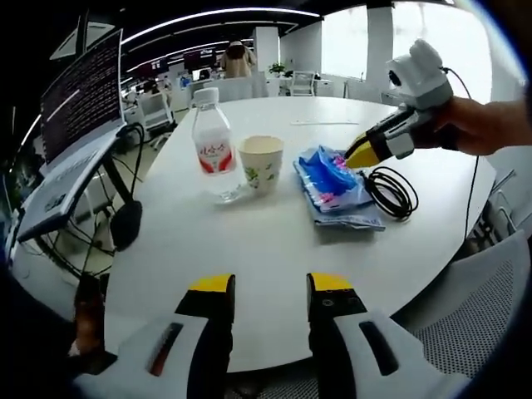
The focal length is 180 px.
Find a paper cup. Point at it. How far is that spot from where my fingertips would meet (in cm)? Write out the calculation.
Where the fingertips would meet: pixel (267, 265), depth ≈ 12.4 cm
Paper cup: pixel (258, 160), depth ≈ 24.2 cm
Forward = object depth − fingertip depth = 24.2 − 12.4 = 11.8 cm
Right of the fingertips ≈ -1.5 cm
Down from the fingertips ≈ -10.4 cm
Distance = √(forward² + right² + down²) = √(11.8² + (-1.5)² + (-10.4)²) = 15.8 cm
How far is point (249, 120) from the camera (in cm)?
61.5
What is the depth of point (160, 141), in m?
2.381
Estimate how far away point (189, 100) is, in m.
2.305
